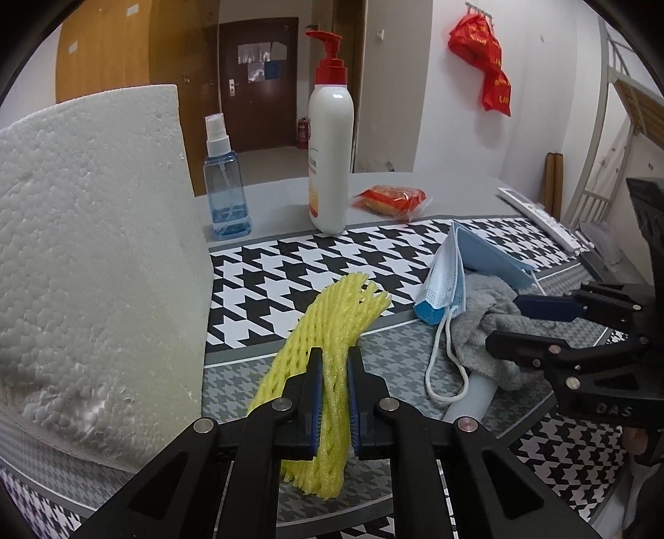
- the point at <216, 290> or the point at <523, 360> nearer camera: point at <523, 360>
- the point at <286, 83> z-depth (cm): 257.7
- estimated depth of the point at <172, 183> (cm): 11.6
